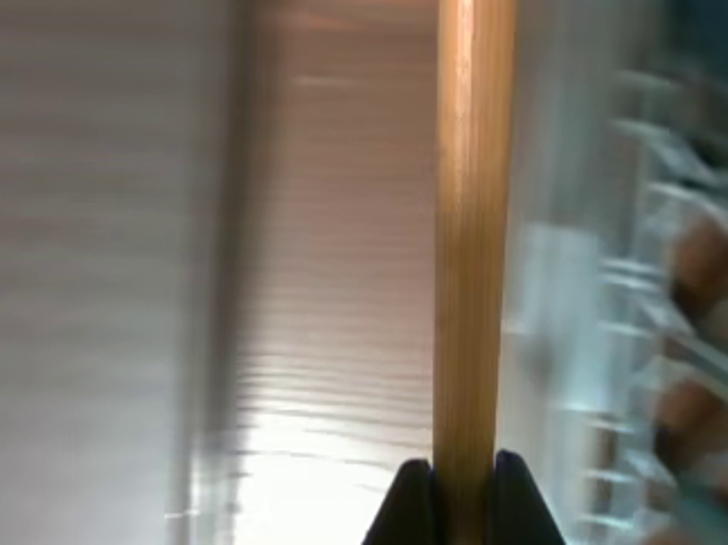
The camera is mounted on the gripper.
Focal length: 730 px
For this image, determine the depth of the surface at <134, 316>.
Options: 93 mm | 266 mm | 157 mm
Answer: 266 mm
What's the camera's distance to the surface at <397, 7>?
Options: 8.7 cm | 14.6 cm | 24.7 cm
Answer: 24.7 cm
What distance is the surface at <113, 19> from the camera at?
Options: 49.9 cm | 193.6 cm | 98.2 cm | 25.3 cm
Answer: 25.3 cm
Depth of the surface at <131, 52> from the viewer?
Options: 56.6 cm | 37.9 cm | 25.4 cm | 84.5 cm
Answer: 25.4 cm
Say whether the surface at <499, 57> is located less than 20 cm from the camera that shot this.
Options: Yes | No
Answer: Yes
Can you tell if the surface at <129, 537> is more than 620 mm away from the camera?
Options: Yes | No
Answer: No
